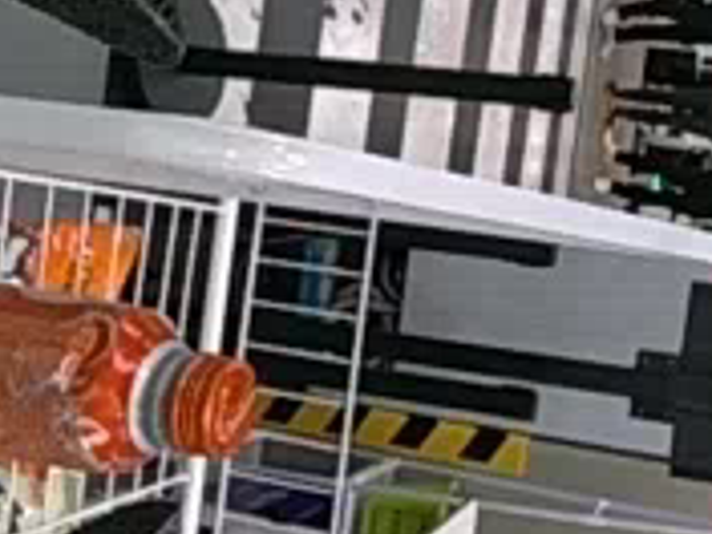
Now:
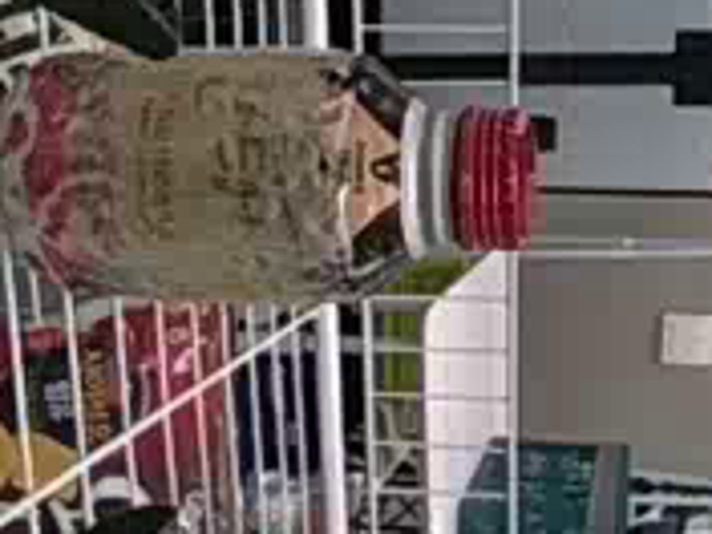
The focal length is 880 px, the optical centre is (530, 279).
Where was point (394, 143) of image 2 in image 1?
moved
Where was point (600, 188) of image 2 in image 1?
[588, 442]
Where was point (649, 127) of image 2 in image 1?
hidden
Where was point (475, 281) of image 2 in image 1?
out of view
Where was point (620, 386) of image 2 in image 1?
out of view
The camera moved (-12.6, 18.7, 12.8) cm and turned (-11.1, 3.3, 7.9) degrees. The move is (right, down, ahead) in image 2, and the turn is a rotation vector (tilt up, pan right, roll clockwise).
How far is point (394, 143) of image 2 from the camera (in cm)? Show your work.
Match in image 1: it moved, so can't triangulate
Estimated depth ≈ 21.5 cm
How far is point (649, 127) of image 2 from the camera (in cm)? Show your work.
Match in image 1: hidden, so can't triangulate
Estimated depth ≈ 208.5 cm
